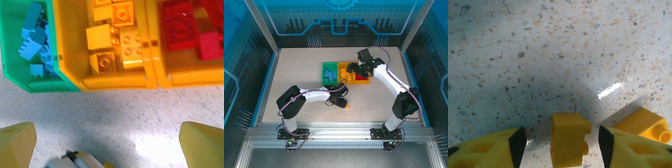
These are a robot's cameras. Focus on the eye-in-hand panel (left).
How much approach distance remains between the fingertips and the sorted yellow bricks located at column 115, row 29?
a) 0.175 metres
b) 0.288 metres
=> a)
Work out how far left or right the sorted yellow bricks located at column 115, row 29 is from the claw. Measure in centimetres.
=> 1.4 centimetres to the right
